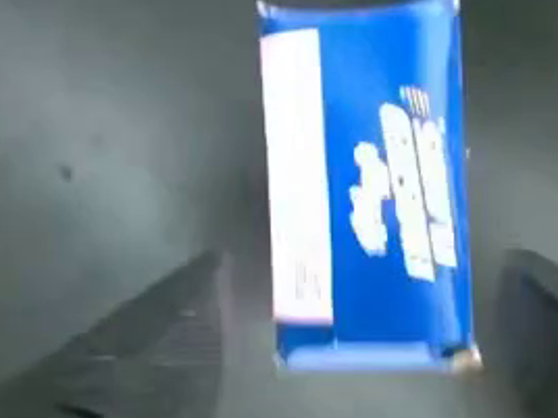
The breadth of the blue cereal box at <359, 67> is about 3.8 cm.
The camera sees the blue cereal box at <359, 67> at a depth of 12.7 cm.
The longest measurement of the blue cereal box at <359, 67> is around 6.8 cm.
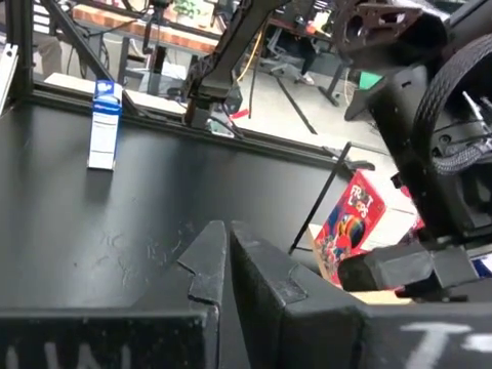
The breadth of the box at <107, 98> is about 3.6 cm.
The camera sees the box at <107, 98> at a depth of 48.3 cm.
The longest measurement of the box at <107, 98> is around 13.6 cm.
